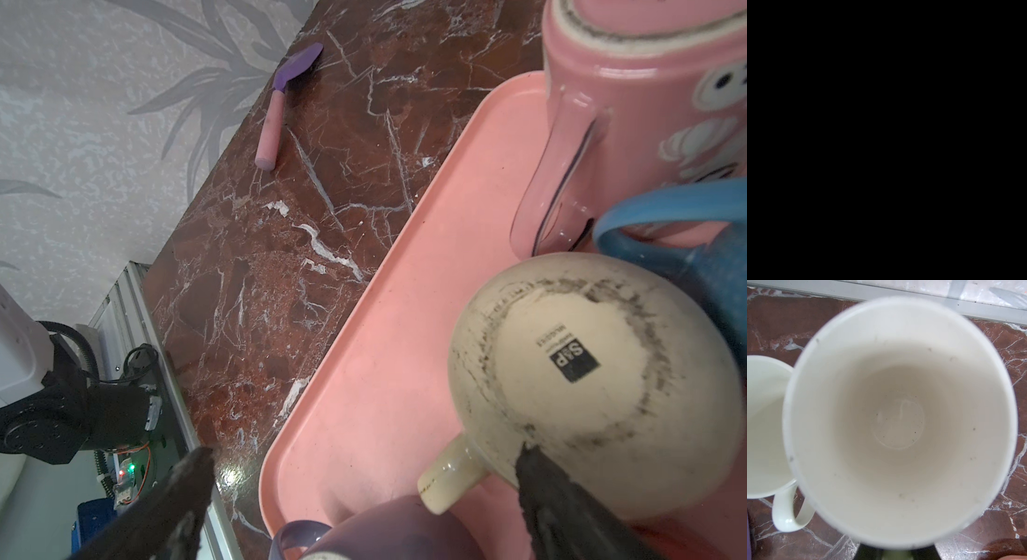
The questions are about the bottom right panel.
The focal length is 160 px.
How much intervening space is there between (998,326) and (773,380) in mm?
260

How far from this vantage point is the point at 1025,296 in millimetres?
194

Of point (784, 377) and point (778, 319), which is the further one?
point (778, 319)

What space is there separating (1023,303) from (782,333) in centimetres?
32.9

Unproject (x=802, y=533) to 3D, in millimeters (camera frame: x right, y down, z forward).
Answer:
(-104, 131, 208)

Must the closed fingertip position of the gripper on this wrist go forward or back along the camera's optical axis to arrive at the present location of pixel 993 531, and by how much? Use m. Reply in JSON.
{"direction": "forward", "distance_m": 0.097}

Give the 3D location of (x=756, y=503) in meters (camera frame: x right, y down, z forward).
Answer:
(-0.159, 0.096, 0.212)

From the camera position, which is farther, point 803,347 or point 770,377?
point 803,347

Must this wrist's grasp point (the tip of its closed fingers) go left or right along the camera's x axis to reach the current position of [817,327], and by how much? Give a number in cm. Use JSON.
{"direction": "left", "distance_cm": 9.7}

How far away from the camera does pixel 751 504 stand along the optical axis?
0.212 metres

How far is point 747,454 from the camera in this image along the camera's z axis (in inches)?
5.06

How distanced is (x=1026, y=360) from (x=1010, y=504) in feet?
0.592

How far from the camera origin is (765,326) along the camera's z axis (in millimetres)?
215

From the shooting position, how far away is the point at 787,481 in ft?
0.355

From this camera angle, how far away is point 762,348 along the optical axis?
215 millimetres

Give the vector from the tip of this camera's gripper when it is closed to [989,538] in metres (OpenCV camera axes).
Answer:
(0.125, 0.093, 0.097)

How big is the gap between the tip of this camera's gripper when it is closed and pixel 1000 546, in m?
0.198

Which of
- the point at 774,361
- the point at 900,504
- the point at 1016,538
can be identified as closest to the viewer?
the point at 900,504

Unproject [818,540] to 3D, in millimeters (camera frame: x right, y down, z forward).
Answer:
(-83, 140, 206)

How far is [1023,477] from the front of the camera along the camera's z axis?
0.624 ft

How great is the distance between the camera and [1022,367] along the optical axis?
0.192m

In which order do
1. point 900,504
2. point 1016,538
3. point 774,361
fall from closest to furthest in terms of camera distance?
point 900,504, point 774,361, point 1016,538

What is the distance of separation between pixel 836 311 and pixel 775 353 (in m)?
0.091

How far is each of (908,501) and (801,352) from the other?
0.214 m

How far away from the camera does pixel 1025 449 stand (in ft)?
0.625

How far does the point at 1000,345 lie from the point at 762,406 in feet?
0.899
